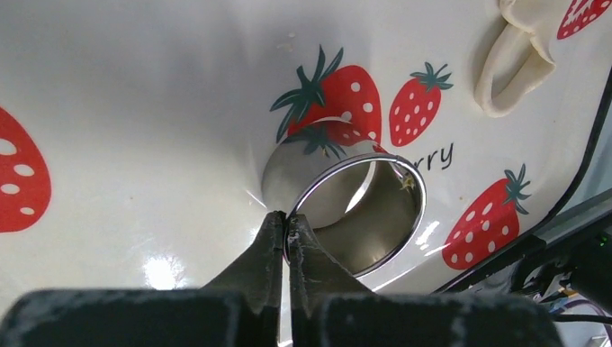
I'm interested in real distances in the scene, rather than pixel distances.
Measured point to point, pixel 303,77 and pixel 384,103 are 0.05 metres apart.
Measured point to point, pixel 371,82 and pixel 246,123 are 0.06 metres apart.
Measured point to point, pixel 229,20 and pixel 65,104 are 0.06 metres apart.
